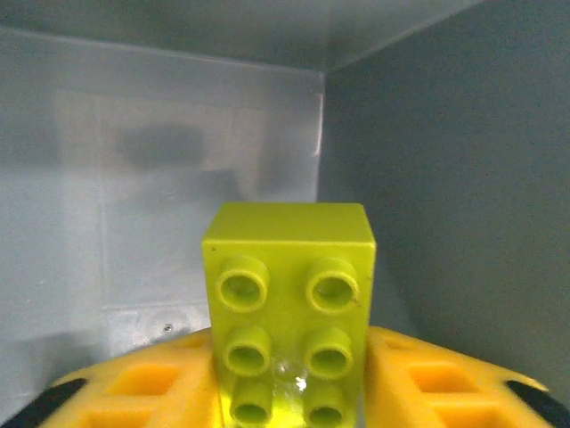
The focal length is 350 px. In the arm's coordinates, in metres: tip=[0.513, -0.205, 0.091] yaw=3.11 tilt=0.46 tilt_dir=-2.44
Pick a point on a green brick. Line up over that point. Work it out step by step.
Green brick: pixel (289, 267)
Going straight down, the gripper lands at: (294, 346)
Offset right in the picture ≈ -0.008 m
Offset up in the picture ≈ 0.028 m
Picture right, in the arm's axes = (cos(yaw), sin(yaw)) = (cos(3.11), sin(3.11)) = (-1.000, 0.032)
Picture up, in the arm's axes = (-sin(yaw), cos(yaw)) = (-0.032, -1.000)
Move = offset right * picture right + offset up * picture up = -0.008 * (-1.000, 0.032) + 0.028 * (-0.032, -1.000) = (0.007, -0.028) m
New position = tip + move = (0.513, -0.205) + (0.007, -0.028) = (0.520, -0.233) m
Length of the move = sqrt(0.007^2 + (-0.028)^2) = 0.029 m
Lined up already (within 0.02 m)? 0.029 >= 0.02, so no
